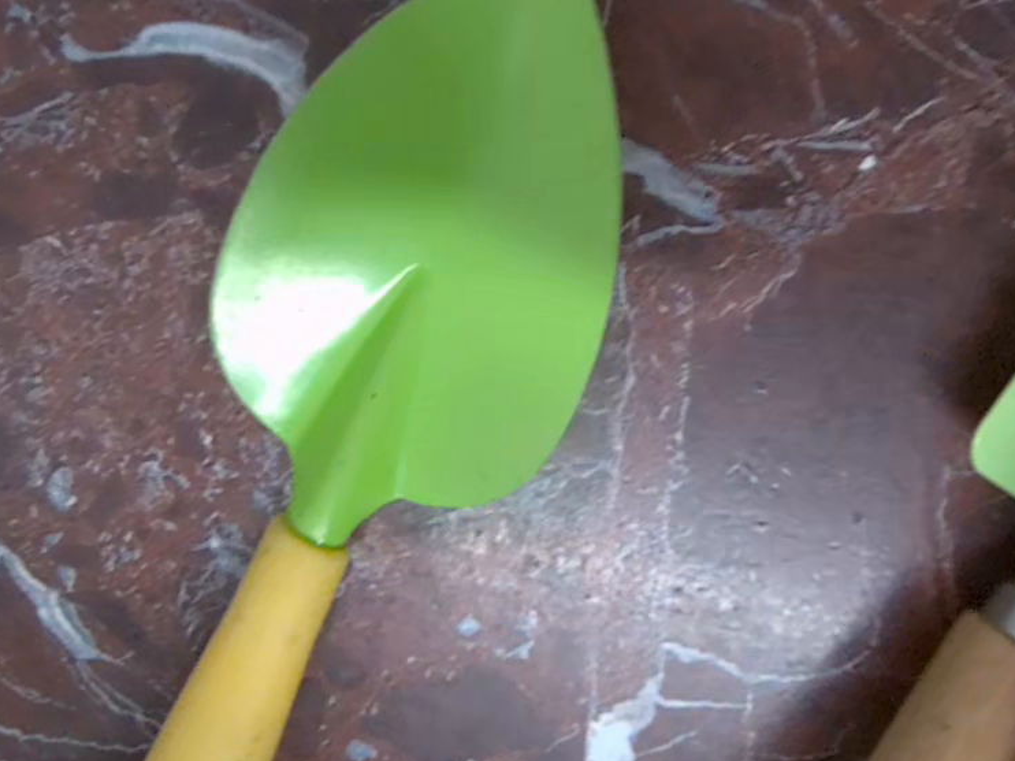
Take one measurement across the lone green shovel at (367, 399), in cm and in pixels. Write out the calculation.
Physical span ~ 6.7 cm
Edges: (225, 372), (561, 436)
Span in pixels = sqrt((561 - 225)**2 + (436 - 372)**2) = 342 px
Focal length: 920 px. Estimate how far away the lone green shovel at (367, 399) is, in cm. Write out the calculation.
Depth = focal length * physical span / span in pixels = 920 * 6.7 / 342 = 18.0 cm
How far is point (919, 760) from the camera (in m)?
0.17
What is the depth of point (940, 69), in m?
0.17
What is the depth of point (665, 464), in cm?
18.5
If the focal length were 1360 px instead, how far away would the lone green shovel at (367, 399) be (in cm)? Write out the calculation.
Depth = focal length * physical span / span in pixels = 1360 * 6.7 / 342 = 26.6 cm
